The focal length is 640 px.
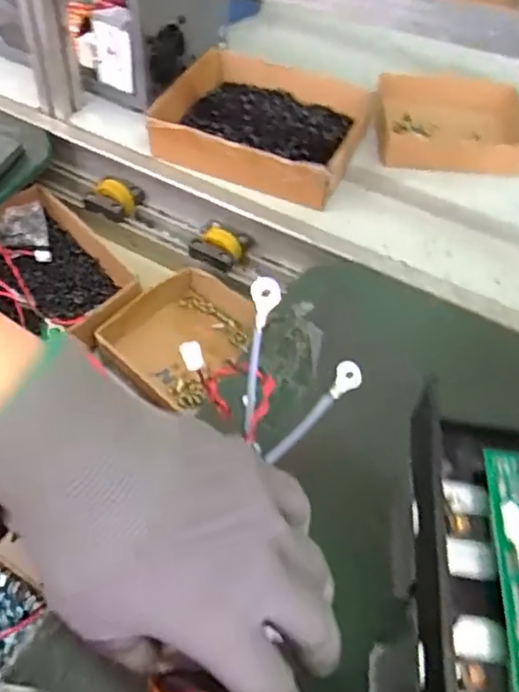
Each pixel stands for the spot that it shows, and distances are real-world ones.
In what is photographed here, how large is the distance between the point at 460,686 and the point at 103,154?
68.5cm

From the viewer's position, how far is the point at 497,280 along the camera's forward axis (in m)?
0.658

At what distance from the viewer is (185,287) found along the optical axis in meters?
0.693

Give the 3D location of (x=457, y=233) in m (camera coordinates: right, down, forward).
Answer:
(0.212, -0.122, 0.691)

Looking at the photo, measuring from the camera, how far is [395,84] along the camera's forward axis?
0.816 metres

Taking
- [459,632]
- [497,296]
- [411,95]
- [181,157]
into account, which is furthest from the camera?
[411,95]

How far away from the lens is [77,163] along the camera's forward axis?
2.582 ft

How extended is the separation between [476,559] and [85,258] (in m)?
0.550

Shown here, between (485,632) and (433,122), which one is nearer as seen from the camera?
(485,632)

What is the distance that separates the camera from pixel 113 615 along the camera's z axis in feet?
0.716

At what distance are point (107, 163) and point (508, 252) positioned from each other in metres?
0.476

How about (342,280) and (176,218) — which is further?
(176,218)

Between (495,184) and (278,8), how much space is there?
44.0 centimetres

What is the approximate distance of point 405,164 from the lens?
0.773 m

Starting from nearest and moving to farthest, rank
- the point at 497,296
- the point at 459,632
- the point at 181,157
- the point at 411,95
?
the point at 459,632 < the point at 497,296 < the point at 181,157 < the point at 411,95

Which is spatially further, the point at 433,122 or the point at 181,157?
the point at 433,122

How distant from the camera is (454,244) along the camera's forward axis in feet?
2.235

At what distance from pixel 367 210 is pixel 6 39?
1.847ft

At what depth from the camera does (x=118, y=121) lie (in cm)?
80.3

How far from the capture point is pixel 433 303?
2.097 feet

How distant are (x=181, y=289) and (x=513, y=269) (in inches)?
13.60

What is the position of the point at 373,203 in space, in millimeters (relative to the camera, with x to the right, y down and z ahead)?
(127, -161, 720)

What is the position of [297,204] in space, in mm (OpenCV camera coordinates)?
(42, -158, 707)
